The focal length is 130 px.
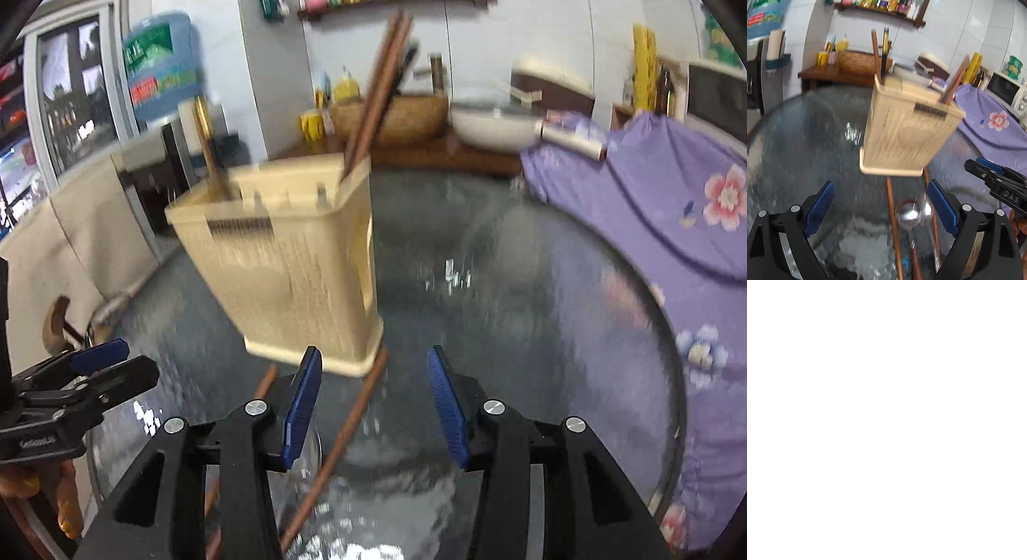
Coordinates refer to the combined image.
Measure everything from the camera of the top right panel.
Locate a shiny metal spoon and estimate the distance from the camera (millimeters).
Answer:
[908,212], 176 millimeters

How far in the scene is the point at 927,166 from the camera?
30.4cm

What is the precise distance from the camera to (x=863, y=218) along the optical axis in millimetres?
172

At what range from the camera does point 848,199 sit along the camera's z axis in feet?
0.62

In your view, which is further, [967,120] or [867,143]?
[967,120]

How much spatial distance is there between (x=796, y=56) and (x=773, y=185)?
837mm

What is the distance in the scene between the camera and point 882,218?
0.18m

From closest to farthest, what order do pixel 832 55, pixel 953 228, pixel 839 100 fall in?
pixel 953 228 → pixel 839 100 → pixel 832 55

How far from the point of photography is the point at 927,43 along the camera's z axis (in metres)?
0.94

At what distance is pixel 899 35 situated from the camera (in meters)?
0.89

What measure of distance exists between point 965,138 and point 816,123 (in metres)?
0.56

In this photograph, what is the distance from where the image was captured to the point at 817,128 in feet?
0.95

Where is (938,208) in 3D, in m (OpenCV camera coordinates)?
(0.040, 0.053, 0.087)

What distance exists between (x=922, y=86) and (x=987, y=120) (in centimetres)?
51.5

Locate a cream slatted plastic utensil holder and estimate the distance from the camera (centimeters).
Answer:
(904, 131), 18.4 centimeters

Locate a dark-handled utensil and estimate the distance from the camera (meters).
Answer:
[885,54], 0.166 meters

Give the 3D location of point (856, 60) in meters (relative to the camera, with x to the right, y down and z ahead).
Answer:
(-0.173, -0.467, 0.653)

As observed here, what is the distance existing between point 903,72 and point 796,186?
0.80 meters

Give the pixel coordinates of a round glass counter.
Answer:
[796,133]

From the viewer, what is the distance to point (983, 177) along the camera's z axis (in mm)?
133

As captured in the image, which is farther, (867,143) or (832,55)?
(832,55)
